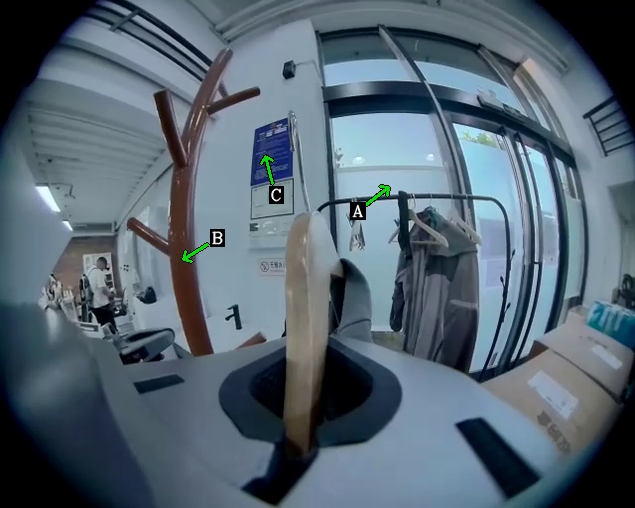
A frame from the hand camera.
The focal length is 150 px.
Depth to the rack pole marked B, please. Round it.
Approx. 14 cm
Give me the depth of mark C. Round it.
Approx. 81 cm
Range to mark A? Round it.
Approx. 97 cm
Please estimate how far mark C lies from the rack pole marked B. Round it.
Approx. 94 cm
